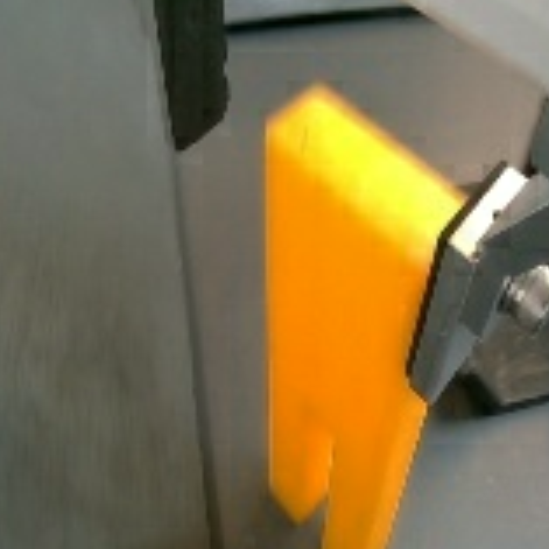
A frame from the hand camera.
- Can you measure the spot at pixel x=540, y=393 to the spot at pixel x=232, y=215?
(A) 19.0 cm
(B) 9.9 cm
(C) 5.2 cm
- (A) 19.0 cm
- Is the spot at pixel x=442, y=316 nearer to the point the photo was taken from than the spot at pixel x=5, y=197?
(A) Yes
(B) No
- (A) Yes
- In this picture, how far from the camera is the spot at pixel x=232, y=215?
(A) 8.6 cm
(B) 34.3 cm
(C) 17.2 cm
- (B) 34.3 cm
